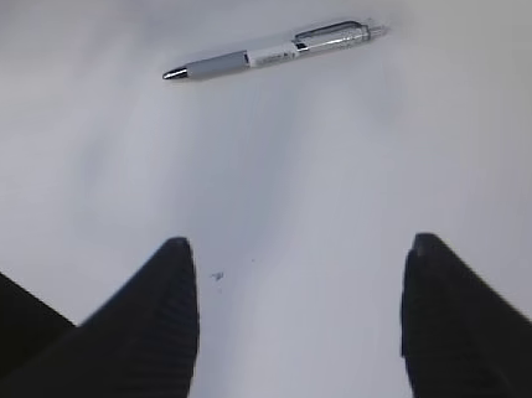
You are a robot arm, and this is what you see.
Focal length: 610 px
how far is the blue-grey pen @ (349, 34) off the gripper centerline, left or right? right 3.9 cm
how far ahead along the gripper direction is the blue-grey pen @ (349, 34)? 29.0 cm
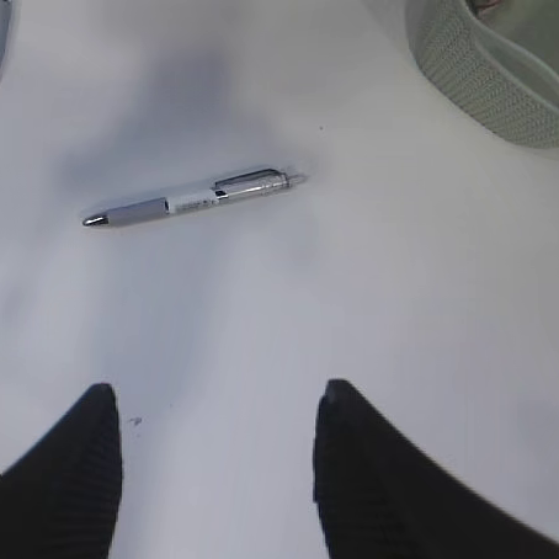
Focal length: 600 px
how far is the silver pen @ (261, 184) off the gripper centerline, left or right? right 3.6 cm
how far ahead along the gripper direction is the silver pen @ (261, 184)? 28.9 cm
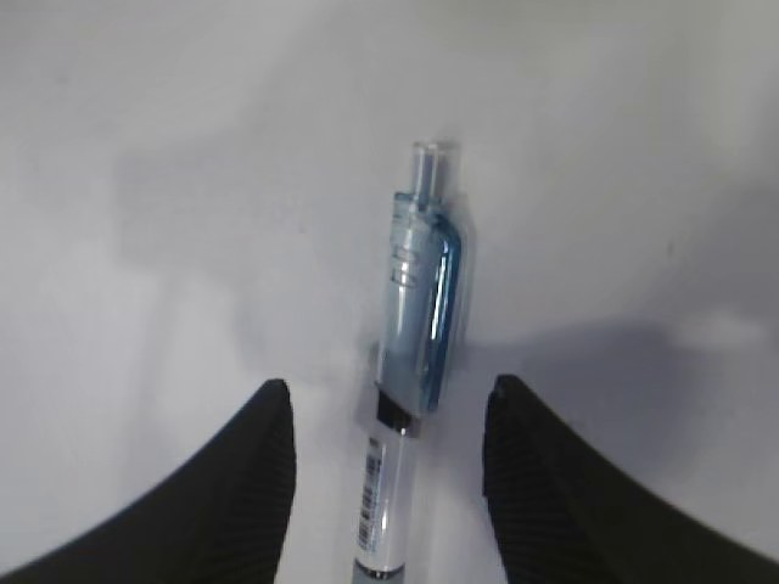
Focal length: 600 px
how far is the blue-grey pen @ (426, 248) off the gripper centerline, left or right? right 0.9 cm
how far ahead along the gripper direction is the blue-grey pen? 1.8 cm
